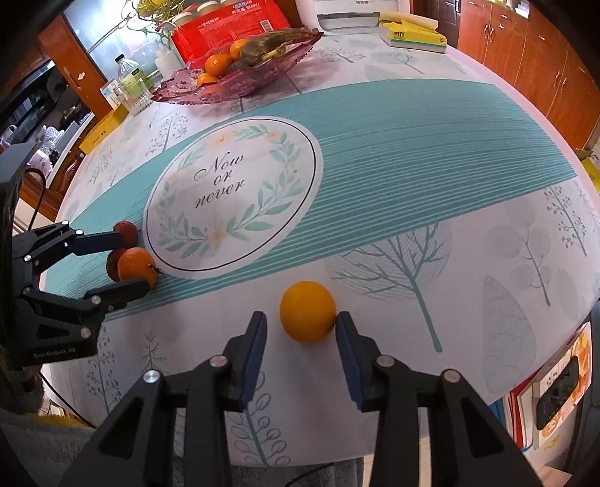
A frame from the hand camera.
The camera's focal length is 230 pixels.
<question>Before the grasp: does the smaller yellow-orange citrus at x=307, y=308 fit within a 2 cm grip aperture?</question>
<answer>Nope</answer>
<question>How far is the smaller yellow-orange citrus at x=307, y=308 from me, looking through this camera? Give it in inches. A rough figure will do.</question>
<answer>5</answer>
